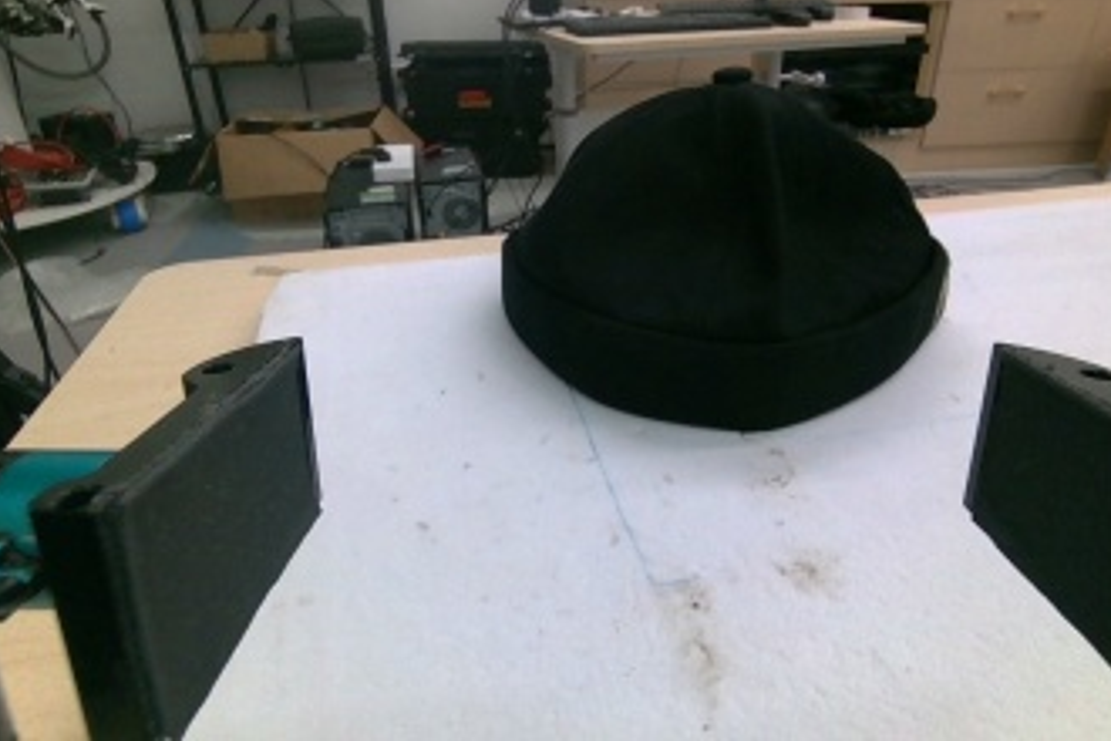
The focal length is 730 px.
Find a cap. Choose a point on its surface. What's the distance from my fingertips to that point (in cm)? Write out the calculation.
Where the fingertips would meet: pixel (631, 385), depth ≈ 11.4 cm
Cap: pixel (722, 264), depth ≈ 26.7 cm
Forward = object depth - fingertip depth = 26.7 - 11.4 = 15.3 cm
Right of the fingertips ≈ 4.6 cm
Down from the fingertips ≈ -3.4 cm
Distance = √(forward² + right² + down²) = √(15.3² + 4.6² + (-3.4)²) = 16.3 cm
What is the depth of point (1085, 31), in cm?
263.7
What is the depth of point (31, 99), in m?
2.64
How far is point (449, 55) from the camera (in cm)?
259.9
